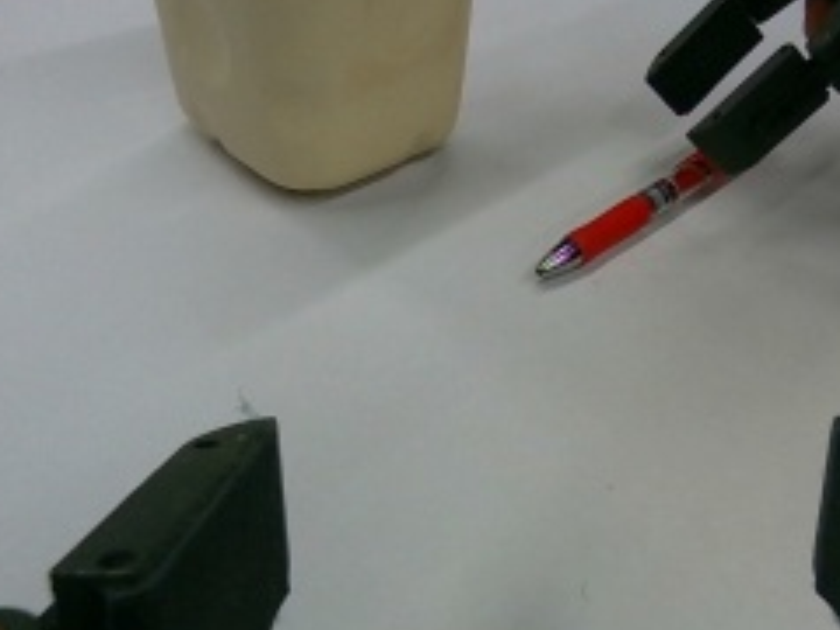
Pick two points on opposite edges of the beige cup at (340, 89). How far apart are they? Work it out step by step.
Actual span ≈ 9.7 cm
Opposite edges: (176, 89), (460, 89)
Span in pixels = 460 - 176 = 284 px
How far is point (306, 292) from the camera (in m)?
0.232
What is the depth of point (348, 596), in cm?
16.7
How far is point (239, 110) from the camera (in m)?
0.241
